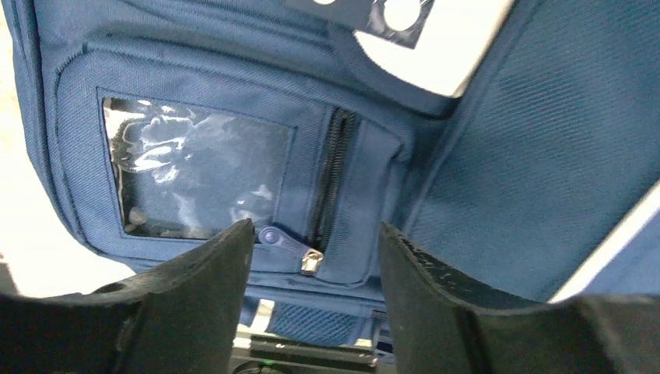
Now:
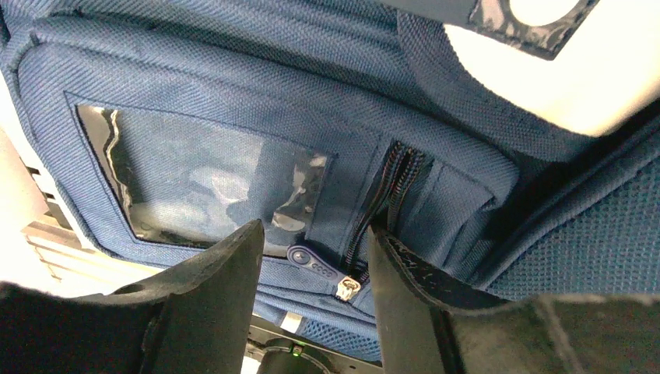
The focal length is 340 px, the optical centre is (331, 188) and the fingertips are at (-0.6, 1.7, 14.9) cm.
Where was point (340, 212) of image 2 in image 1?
[301, 184]
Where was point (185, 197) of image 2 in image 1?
[175, 187]
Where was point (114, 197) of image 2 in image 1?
[114, 187]
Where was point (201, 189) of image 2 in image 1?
[190, 177]
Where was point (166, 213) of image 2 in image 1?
[154, 207]
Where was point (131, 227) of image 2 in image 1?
[123, 220]
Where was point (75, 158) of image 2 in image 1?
[89, 147]
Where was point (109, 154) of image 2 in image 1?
[119, 143]
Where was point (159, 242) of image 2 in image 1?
[145, 235]
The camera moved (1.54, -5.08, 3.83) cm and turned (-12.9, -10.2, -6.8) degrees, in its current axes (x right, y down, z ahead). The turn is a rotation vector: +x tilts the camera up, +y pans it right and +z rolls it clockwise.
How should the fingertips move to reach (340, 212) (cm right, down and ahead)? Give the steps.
In image 1: (301, 184)
Lens distortion: small
With the camera's turn undone = (301, 184) rotated by (12.9, 10.2, 6.8) degrees = (367, 106)
Parallax in y = 106 - 212 = -106 px
Pixels from centre = 106 - 188 = -82 px
Depth = (focal length * move down - pixels from centre * move ahead) / parallax = (340 * (-5.08) - (-82) * 3.83) / (-106) = (-1727.2 - (-314.06)) / (-106) = -1413.14 / (-106) = 13.3 cm
Right of the camera = (x - centre x) * depth / focal length = (340 - 331) * 13.3 / 340 = 0.4 cm
Down from the camera = (y - centre y) * depth / focal length = (212 - 188) * 13.3 / 340 = 0.9 cm
Offset = (right, down, depth) - fingertips = (0.4, 0.9, 13.3) - (-0.6, 1.7, 14.9) = (1.0, -0.8, -1.6) cm
Between the fingers? maybe
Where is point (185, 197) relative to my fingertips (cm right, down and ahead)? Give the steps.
In image 1: (175, 187)
Lens distortion: small
With the camera's turn undone = (175, 187) rotated by (12.9, 10.2, 6.8) degrees = (246, 97)
Parallax in y = 97 - 197 = -100 px
Pixels from centre = 97 - 188 = -91 px
Depth = (focal length * move down - pixels from centre * move ahead) / parallax = (340 * (-5.08) - (-91) * 3.83) / (-100) = (-1727.2 - (-348.53)) / (-100) = -1378.67 / (-100) = 13.8 cm
Right of the camera = (x - centre x) * depth / focal length = (185 - 331) * 13.8 / 340 = -5.9 cm
Down from the camera = (y - centre y) * depth / focal length = (197 - 188) * 13.8 / 340 = 0.4 cm
Offset = (right, down, depth) - fingertips = (-5.9, 0.4, 13.8) - (-0.6, 1.7, 14.9) = (-5.3, -1.3, -1.1) cm
Between the fingers? no
